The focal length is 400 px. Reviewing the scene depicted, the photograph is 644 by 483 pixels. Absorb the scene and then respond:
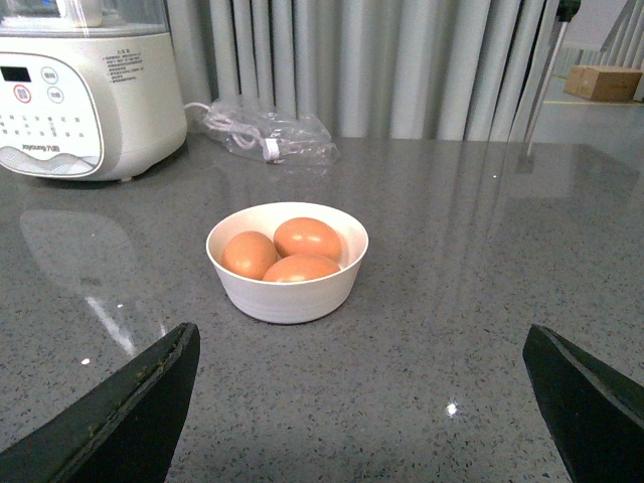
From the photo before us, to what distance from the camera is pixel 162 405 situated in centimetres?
8.1

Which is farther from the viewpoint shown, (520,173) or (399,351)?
(520,173)

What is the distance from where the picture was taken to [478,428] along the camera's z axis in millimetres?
216

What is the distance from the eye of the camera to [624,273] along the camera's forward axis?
346mm

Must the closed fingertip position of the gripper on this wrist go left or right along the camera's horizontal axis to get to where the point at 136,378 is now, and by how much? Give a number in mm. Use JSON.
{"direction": "left", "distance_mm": 43}

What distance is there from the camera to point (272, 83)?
67.2cm

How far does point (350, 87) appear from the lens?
67.2 centimetres

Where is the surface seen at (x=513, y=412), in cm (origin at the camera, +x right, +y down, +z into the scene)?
(10.8, 9.4, 22.5)

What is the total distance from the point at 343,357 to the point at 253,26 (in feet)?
1.858

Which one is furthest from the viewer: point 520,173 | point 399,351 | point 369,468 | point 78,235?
point 520,173

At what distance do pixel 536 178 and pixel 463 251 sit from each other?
24.9 cm

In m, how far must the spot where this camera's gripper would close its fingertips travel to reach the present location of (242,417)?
0.149

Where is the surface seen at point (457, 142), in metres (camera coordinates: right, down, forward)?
(0.232, -0.180, 0.688)

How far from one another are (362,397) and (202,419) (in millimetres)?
90

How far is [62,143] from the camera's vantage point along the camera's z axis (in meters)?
0.444

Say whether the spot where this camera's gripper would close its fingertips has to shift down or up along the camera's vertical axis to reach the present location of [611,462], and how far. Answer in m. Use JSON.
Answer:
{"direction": "down", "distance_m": 0.018}

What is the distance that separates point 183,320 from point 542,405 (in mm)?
248

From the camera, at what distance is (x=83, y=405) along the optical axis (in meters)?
0.069

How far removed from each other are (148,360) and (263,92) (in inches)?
25.99

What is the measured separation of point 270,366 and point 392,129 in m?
0.565

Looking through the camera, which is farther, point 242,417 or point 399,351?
point 399,351

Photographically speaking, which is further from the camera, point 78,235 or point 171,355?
point 78,235

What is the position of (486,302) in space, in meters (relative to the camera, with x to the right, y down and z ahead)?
(0.127, 0.043, 0.309)

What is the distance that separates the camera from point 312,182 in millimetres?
521

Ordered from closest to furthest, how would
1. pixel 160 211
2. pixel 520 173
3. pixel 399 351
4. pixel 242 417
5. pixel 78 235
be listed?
pixel 242 417 < pixel 399 351 < pixel 78 235 < pixel 160 211 < pixel 520 173

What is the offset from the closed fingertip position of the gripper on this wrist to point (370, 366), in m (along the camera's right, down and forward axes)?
(0.022, 0.053, 0.152)

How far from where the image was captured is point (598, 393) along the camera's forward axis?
3.02 inches
